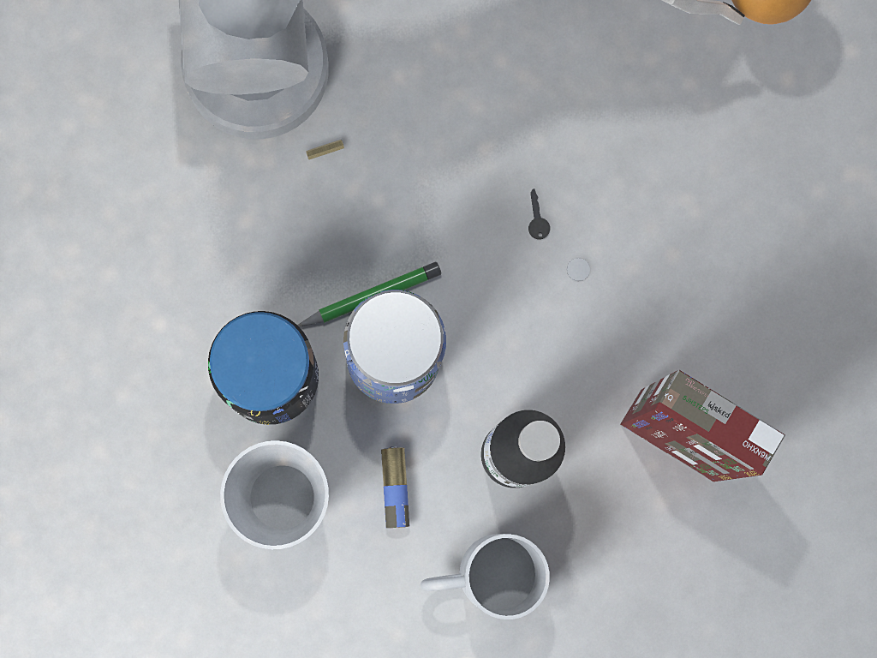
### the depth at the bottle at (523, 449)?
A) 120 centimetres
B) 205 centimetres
A

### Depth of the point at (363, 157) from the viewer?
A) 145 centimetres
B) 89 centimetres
A

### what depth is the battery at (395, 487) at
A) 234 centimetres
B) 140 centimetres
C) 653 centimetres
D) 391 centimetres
B

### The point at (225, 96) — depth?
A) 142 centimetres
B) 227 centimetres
A

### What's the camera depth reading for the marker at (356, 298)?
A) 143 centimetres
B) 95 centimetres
A

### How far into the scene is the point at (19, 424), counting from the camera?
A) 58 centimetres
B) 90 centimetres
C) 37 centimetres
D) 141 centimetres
D

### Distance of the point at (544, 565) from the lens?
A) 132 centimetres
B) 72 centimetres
A

